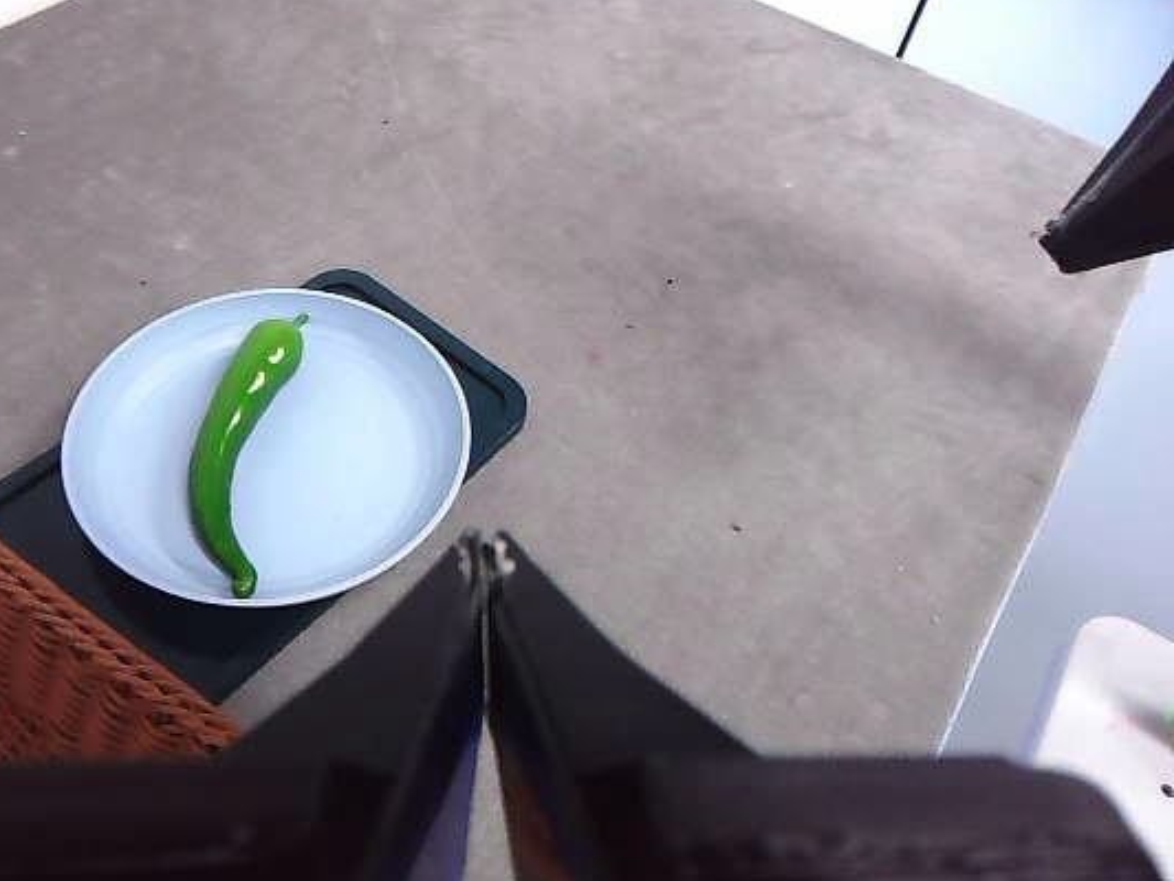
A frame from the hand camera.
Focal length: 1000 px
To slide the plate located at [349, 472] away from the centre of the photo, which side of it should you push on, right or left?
right

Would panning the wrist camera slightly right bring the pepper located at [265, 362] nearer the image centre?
no

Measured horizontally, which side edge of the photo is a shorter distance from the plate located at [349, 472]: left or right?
left

